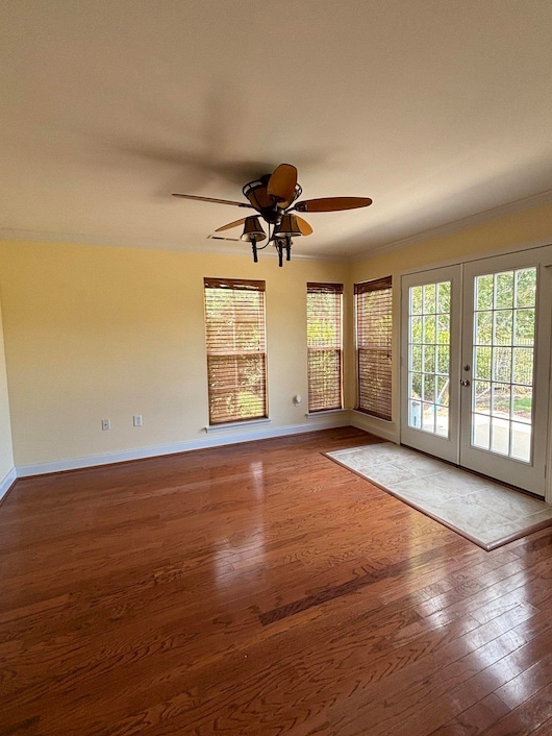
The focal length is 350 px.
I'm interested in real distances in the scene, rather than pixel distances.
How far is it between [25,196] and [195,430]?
2.84 meters

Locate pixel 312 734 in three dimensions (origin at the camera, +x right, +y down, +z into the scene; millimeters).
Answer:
(139, 1331, 1288)

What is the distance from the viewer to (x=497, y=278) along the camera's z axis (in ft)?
10.1

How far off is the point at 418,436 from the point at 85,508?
3485 mm

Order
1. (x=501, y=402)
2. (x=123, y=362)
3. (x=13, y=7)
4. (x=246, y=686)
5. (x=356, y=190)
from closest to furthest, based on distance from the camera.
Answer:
(x=13, y=7) → (x=246, y=686) → (x=356, y=190) → (x=501, y=402) → (x=123, y=362)

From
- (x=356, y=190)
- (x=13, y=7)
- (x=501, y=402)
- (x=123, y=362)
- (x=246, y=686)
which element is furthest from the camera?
(x=123, y=362)

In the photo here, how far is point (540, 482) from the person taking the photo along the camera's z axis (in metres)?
2.86

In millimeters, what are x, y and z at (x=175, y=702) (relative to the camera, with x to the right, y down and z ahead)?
(-399, 1334, 1431)

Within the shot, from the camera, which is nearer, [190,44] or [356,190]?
[190,44]

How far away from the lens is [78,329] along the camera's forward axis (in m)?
3.79

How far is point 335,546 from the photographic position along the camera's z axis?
2.38m

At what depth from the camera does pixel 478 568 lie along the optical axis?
209 cm

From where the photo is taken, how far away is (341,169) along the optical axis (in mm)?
2251

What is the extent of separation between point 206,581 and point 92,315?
2976mm

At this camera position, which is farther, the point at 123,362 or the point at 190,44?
the point at 123,362

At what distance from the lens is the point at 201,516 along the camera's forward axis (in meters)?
2.84

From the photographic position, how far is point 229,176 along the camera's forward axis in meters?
2.33

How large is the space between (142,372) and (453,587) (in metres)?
3.53

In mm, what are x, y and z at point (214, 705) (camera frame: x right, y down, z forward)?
(-241, 1330, 1409)

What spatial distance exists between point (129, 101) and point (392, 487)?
332cm

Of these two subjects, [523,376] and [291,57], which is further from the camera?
[523,376]

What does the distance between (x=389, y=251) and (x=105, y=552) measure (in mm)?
4225

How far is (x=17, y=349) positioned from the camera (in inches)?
141
